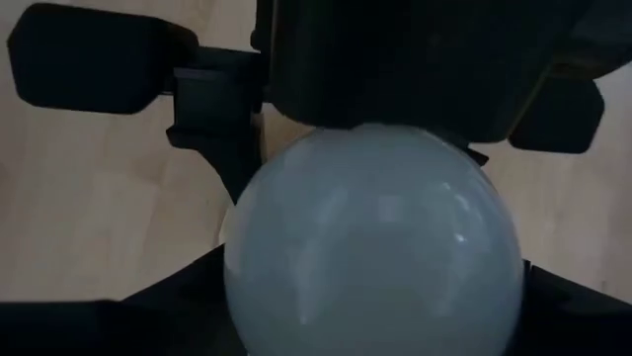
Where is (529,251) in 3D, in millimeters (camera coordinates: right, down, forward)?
(164, 56, 249)

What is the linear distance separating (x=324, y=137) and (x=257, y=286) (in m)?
0.034

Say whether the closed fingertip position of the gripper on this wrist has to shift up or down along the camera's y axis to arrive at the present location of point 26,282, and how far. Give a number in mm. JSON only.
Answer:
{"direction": "down", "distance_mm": 45}

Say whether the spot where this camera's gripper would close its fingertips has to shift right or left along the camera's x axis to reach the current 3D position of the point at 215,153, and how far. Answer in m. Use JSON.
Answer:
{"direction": "left", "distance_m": 0.043}

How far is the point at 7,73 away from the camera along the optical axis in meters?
0.200

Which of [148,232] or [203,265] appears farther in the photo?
[148,232]

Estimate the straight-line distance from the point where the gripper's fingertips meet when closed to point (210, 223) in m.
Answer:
0.135

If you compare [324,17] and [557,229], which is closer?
[324,17]

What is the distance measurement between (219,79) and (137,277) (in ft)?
0.559

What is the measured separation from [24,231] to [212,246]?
0.115 metres

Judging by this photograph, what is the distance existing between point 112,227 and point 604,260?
0.370 metres

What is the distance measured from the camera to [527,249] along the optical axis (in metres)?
0.248

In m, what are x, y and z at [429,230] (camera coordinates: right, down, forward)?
(0.022, 0.010, 0.063)

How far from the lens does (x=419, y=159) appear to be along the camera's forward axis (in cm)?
6.6

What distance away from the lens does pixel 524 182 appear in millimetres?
249

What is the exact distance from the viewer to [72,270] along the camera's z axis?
203 millimetres

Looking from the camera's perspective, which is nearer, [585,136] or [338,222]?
[338,222]

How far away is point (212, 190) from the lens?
0.216m

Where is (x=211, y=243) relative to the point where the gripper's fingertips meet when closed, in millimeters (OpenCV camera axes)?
(-83, 24, 106)

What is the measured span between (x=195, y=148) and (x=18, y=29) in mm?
50

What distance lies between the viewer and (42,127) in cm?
20.2

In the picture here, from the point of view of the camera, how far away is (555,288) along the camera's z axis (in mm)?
64

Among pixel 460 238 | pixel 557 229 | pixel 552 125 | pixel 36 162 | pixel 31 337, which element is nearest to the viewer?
pixel 31 337

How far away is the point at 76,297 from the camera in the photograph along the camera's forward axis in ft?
0.667

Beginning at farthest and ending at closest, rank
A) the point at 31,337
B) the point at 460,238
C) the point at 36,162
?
the point at 36,162 → the point at 460,238 → the point at 31,337

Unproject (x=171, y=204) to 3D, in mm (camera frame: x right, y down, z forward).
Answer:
(-98, 16, 212)
